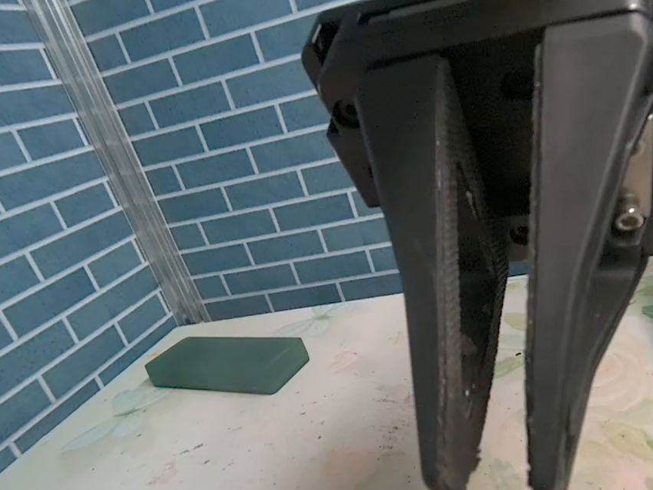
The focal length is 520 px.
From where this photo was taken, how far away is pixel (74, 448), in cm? Somewhere near 59.9 cm.
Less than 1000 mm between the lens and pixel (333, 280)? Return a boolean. True
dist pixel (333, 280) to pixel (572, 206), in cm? About 71.6 cm, straight-line.
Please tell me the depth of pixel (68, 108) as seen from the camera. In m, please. Maybe 0.808 m.
